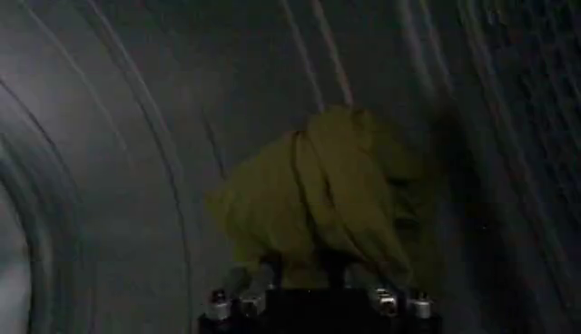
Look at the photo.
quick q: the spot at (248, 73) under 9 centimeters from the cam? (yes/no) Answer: No
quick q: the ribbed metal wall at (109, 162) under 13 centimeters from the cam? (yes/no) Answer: No
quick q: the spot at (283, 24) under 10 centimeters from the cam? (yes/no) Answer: No
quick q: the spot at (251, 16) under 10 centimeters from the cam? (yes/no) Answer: No
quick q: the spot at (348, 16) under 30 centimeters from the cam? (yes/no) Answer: Yes
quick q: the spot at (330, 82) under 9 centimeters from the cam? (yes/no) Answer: No
